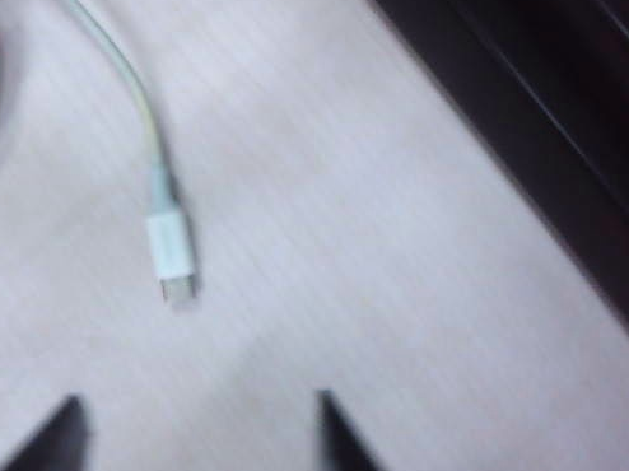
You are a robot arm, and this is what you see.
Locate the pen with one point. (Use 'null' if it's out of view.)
null
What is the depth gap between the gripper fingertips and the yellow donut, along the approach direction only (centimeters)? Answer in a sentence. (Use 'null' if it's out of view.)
null
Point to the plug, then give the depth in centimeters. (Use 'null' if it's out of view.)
(x=169, y=250), 15.0 centimetres
